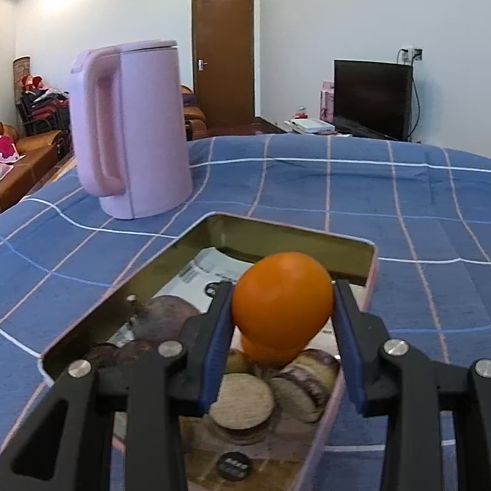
Is it a mistake to try to cover the pink kettle with a cloth cut exactly to the outline of the orange seen at <282, 304>?
yes
Would it be a mistake to say the pink kettle is smaller than the orange seen at <282, 304>?
yes
If a photographer sorted just the orange seen at <282, 304> and the pink kettle into near and far layers, would the orange seen at <282, 304> go in the foreground or the background?
the foreground
If a sonar at the camera pinged, whose echo would come back first, the orange seen at <282, 304> or the pink kettle?
the orange
If a cloth is pulled across the picture starting from the right edge, which gets covered first: the printed packet seen at <210, 269> or the pink kettle?
the printed packet
If the photo is revealed on screen with a downward wipe, which of the orange seen at <282, 304> or the pink kettle shows up first?
the pink kettle
